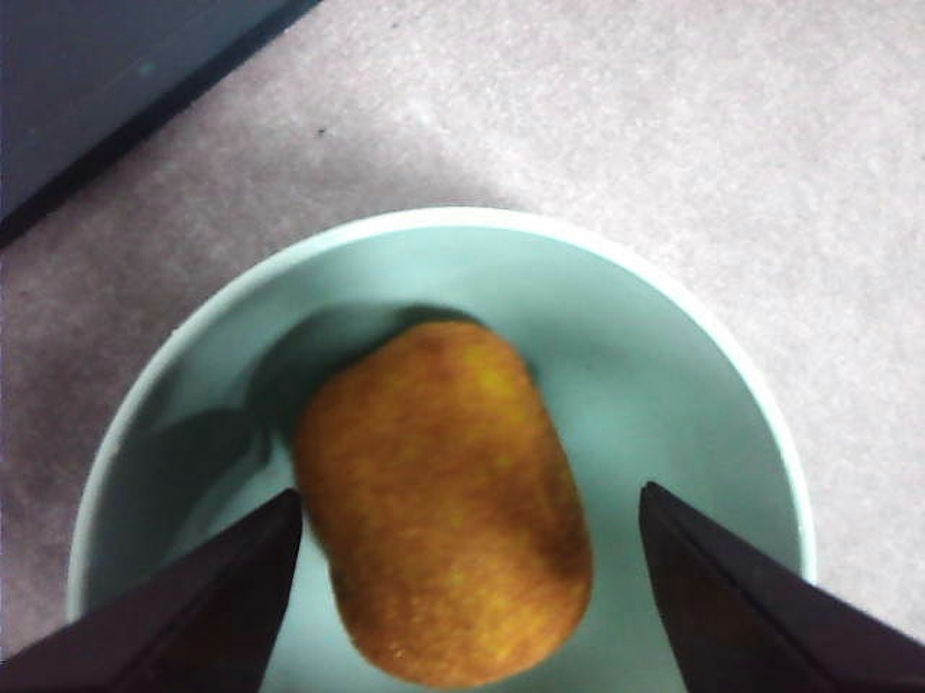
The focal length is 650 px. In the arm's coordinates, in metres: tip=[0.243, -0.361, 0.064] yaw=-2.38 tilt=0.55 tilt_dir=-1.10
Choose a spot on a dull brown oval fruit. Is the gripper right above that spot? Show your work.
Dull brown oval fruit: pixel (435, 475)
Where the gripper would land: (478, 504)
Gap right in the image ≈ -0.009 m
Gap up in the image ≈ 0.005 m
Image right, in the arm's axes = (cos(yaw), sin(yaw)) = (cos(-2.38), sin(-2.38)) = (-0.724, -0.690)
Image up, in the arm's axes = (-sin(yaw), cos(yaw)) = (0.690, -0.724)
Move = gap right × image right + gap up × image up = -0.009 × (-0.724, -0.690) + 0.005 × (0.690, -0.724) = (0.010, 0.003) m
New position = tip + move = (0.243, -0.361) + (0.010, 0.003) = (0.253, -0.358) m
Length of the move = √(0.010² + 0.003²) = 0.010 m
Lined up (within 0.02 m)? 0.010 < 0.02, so yes
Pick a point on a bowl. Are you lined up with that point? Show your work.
Bowl: pixel (654, 396)
Where the gripper would land: (478, 504)
Gap right in the image ≈ 0.038 m
Gap up in the image ≈ 0.021 m
Image right, in the arm's axes = (cos(yaw), sin(yaw)) = (cos(-2.38), sin(-2.38)) = (-0.724, -0.690)
Image up, in the arm's axes = (-sin(yaw), cos(yaw)) = (0.690, -0.724)
Move = gap right × image right + gap up × image up = 0.038 × (-0.724, -0.690) + 0.021 × (0.690, -0.724) = (-0.013, -0.041) m
New position = tip + move = (0.243, -0.361) + (-0.013, -0.041) = (0.230, -0.402) m
Length of the move = √((-0.013)² + (-0.041)²) = 0.043 m
Lined up (within 0.02 m)? 0.043 ≥ 0.02, so no
